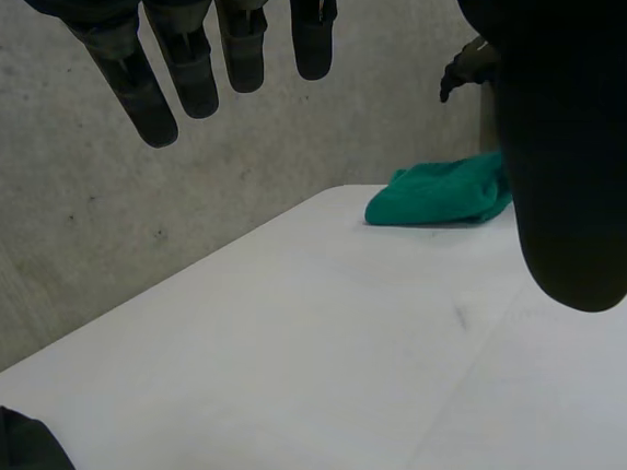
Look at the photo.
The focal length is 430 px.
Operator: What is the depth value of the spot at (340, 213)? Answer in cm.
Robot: 80.6 cm
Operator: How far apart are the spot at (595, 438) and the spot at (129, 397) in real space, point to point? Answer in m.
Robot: 0.401 m
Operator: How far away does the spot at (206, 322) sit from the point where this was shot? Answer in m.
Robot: 0.536 m
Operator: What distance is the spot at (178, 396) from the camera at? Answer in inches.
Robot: 16.2 in
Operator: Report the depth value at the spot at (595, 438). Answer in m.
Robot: 0.258 m
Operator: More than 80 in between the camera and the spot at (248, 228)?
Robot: No
